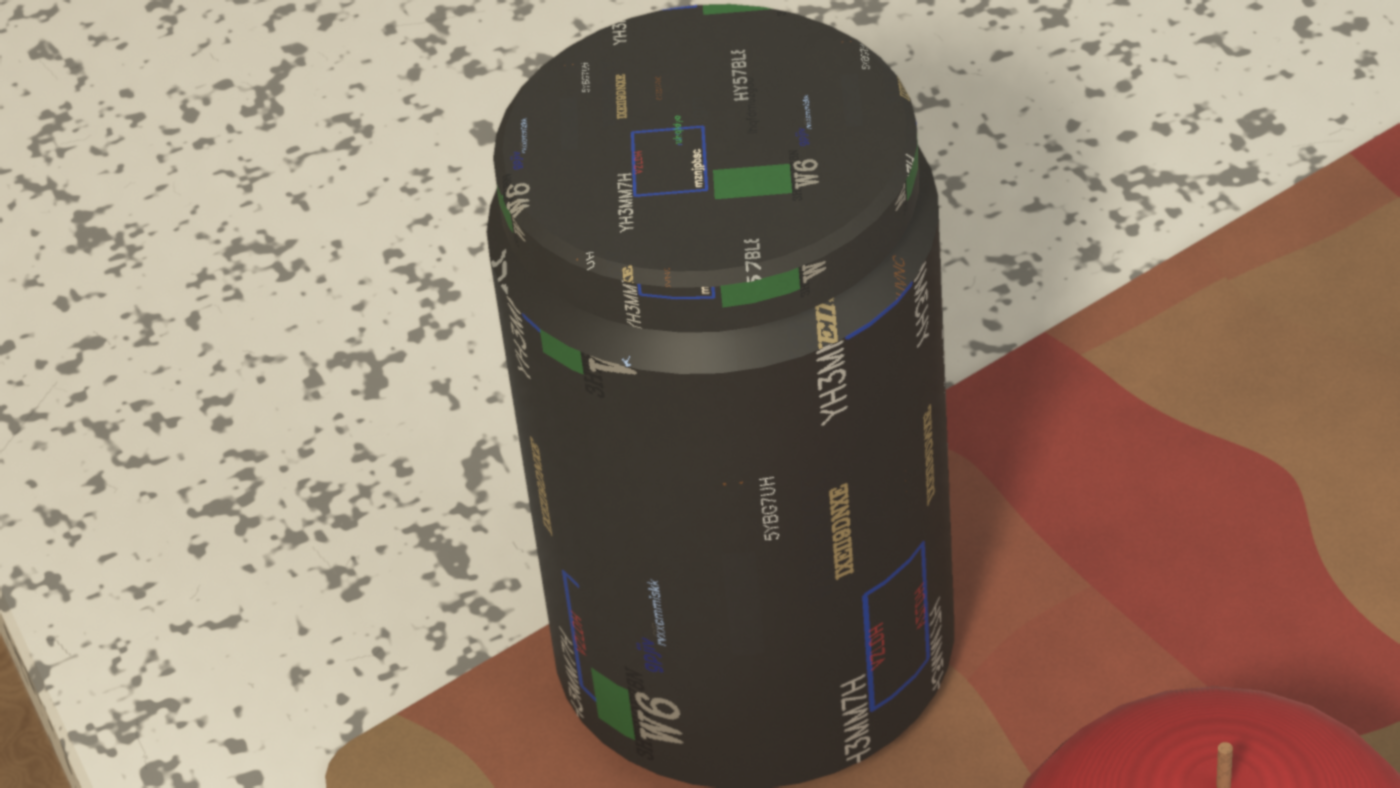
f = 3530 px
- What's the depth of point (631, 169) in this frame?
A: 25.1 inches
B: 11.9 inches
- A: 25.1 inches
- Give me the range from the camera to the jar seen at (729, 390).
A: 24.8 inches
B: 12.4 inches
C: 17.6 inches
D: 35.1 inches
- A: 24.8 inches
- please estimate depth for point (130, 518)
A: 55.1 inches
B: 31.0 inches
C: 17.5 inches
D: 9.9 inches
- B: 31.0 inches
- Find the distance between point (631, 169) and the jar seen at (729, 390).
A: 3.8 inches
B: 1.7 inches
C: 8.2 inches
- B: 1.7 inches
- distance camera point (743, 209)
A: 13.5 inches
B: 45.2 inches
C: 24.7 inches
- C: 24.7 inches
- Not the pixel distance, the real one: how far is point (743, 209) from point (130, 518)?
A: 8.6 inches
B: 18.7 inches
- A: 8.6 inches
